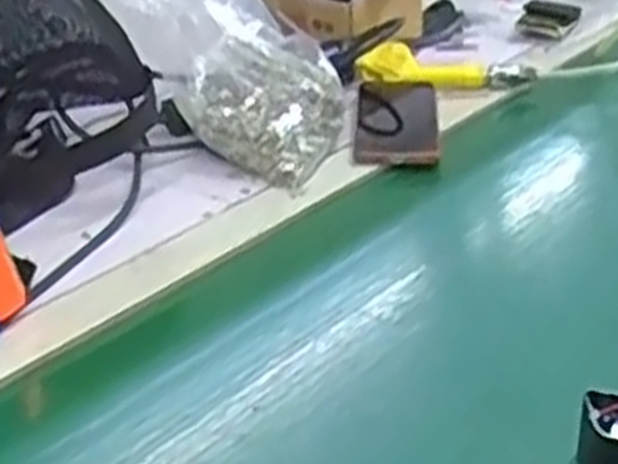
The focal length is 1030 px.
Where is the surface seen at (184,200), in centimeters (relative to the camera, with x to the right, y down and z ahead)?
(-10.1, -2.4, 87.8)

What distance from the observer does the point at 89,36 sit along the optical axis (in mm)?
870

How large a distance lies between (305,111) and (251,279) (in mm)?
158

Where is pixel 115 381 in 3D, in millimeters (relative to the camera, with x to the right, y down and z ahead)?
(-141, 111, 775)

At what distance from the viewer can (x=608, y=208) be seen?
877 mm

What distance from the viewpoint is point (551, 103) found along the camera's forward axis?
1064 millimetres

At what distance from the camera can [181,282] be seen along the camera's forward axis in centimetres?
80.5

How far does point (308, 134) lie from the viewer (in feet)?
2.985

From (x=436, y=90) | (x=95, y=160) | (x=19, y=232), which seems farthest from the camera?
(x=436, y=90)

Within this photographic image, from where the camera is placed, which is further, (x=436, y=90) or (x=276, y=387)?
(x=436, y=90)

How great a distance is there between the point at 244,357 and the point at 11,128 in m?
0.387

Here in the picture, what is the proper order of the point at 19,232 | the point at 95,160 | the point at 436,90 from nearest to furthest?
the point at 19,232
the point at 95,160
the point at 436,90

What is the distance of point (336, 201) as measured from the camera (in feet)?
3.010

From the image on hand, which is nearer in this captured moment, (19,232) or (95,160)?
(19,232)

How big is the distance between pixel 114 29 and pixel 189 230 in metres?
0.171

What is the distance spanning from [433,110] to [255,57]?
0.674 feet

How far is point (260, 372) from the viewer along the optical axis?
2.228 ft

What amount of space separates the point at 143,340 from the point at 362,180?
0.252 m

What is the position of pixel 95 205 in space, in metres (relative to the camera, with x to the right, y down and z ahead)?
(-0.172, -0.019, 0.880)

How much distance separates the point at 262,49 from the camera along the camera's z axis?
3.118 feet

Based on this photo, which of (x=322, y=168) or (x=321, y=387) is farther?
(x=322, y=168)

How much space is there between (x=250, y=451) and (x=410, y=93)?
55.9cm

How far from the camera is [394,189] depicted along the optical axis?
0.929 m
